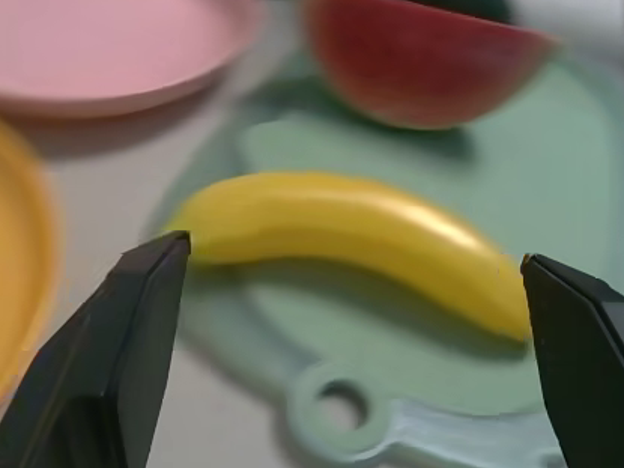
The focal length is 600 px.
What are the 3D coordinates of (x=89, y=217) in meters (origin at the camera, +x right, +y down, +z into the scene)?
(-0.098, -0.007, 0.261)

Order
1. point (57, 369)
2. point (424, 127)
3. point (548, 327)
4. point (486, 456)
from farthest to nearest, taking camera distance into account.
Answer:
1. point (424, 127)
2. point (486, 456)
3. point (548, 327)
4. point (57, 369)

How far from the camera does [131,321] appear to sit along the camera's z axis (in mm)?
91

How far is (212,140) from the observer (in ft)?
0.999

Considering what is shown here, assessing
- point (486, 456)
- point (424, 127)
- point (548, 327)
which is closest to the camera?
point (548, 327)

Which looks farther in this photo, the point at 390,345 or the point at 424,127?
the point at 424,127

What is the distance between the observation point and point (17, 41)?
32.3cm

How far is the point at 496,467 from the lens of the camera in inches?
8.31

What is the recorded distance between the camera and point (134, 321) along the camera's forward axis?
9.2 cm

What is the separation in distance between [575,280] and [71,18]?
0.332 meters

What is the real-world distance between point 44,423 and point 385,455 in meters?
0.159

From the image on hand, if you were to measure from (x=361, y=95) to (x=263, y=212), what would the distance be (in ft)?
0.386

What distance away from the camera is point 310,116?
0.327 meters

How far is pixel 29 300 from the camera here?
0.216 m

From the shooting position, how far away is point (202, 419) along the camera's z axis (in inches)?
8.25

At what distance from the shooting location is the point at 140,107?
294mm

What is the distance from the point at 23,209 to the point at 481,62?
0.743ft

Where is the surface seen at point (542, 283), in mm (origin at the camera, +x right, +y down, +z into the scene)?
(45, 10, 118)

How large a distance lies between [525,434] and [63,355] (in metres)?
0.189

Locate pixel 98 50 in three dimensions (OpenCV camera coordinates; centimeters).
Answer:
(-12.0, -10.3, 33.1)

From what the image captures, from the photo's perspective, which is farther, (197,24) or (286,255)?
(197,24)

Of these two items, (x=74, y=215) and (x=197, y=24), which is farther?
(x=197, y=24)
